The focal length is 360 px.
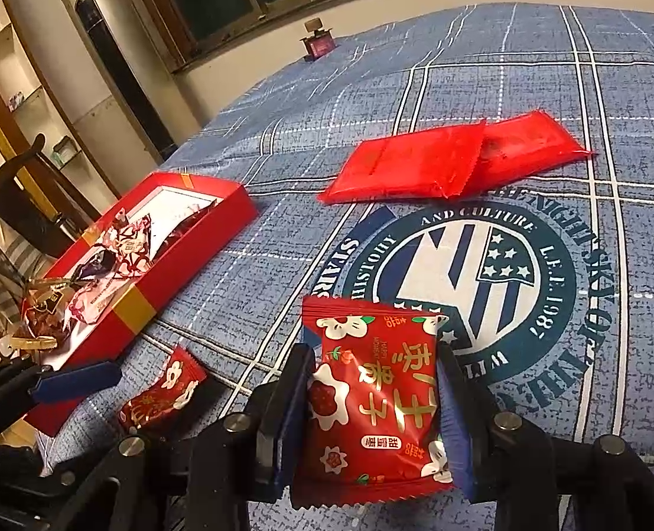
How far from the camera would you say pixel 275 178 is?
0.325 m

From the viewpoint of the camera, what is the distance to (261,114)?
484mm

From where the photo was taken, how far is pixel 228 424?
3.15 inches

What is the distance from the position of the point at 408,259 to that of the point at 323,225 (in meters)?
0.075

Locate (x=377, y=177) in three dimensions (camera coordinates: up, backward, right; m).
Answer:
(0.055, -0.221, 0.031)

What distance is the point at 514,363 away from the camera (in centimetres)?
12.7

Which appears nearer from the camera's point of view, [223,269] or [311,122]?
[223,269]

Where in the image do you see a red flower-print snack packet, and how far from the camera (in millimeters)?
[374,396], 99 millimeters

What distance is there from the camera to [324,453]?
0.305ft

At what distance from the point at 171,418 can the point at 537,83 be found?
0.352 m

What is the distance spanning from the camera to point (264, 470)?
7.0cm

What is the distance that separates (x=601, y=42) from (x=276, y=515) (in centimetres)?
41.9

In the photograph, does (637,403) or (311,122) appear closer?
(637,403)

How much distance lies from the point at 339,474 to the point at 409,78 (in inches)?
12.82

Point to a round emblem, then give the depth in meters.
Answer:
[478,278], 0.163 meters

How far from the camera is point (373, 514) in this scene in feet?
0.358

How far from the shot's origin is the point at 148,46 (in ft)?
5.425

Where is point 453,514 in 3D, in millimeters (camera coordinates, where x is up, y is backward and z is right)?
(-86, -98, 40)

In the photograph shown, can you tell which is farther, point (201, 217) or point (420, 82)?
point (420, 82)
